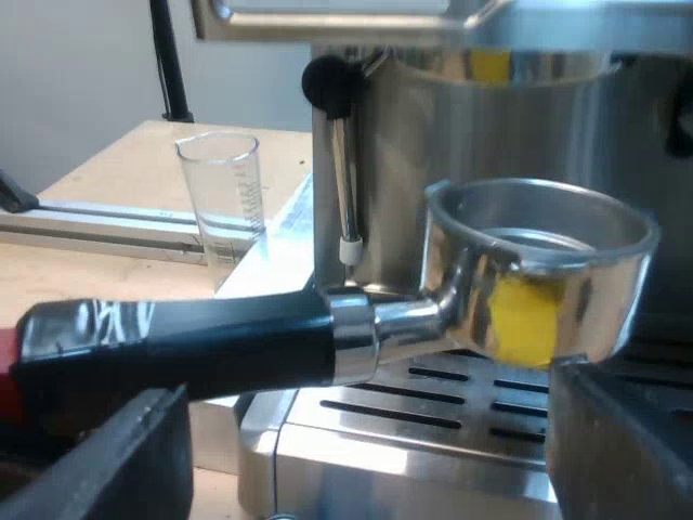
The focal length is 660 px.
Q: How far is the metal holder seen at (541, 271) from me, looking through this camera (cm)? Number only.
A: 15.2
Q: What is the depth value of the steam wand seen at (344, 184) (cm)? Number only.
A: 34.8
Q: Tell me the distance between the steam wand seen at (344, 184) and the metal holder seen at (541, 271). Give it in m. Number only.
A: 0.207
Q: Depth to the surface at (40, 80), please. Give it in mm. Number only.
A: 1190
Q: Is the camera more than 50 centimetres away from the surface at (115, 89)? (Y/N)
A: Y
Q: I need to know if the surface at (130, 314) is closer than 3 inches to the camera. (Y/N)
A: N
